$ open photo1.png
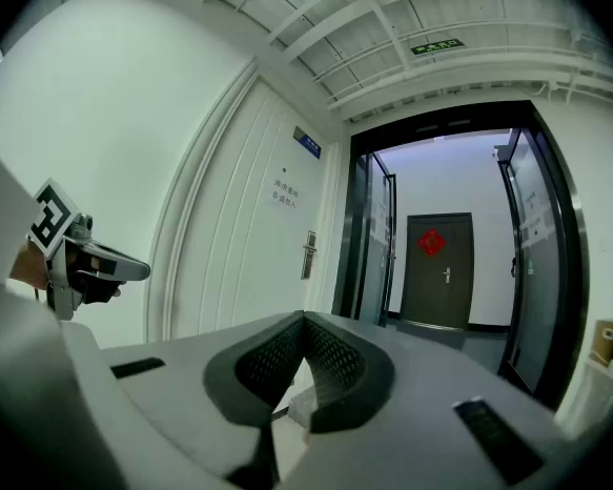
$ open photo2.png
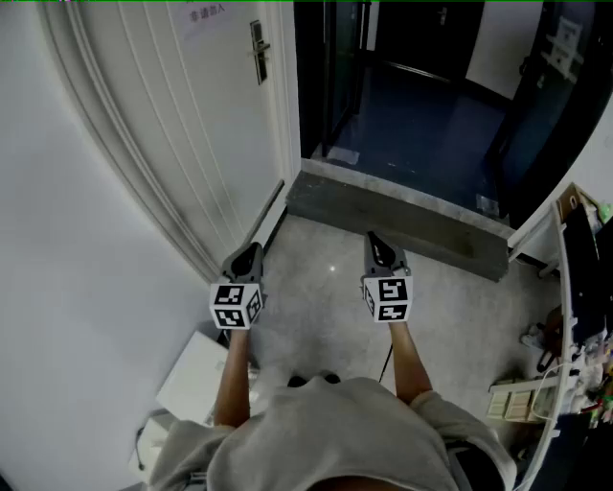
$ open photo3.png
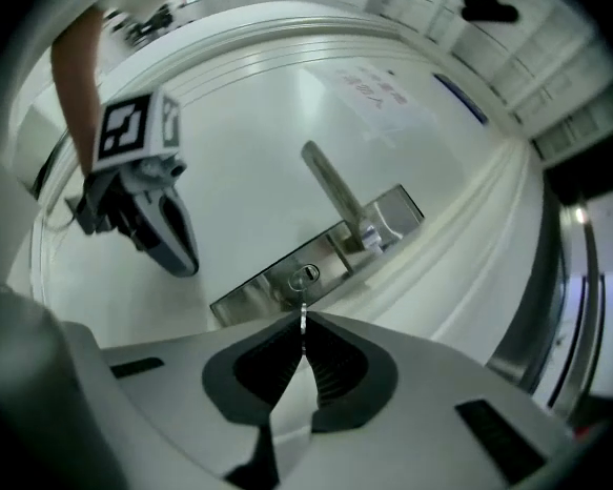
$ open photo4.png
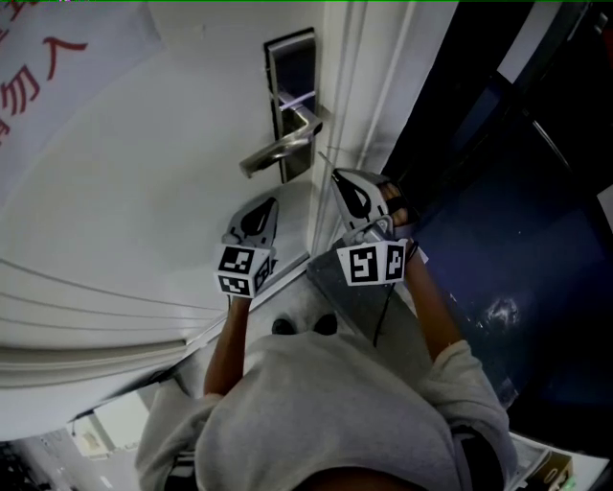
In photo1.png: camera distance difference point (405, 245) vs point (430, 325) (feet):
2.6
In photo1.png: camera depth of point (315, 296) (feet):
3.6
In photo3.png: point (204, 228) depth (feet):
0.6
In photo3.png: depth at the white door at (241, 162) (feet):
0.7
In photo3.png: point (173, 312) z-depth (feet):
0.6
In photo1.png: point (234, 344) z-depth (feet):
0.2
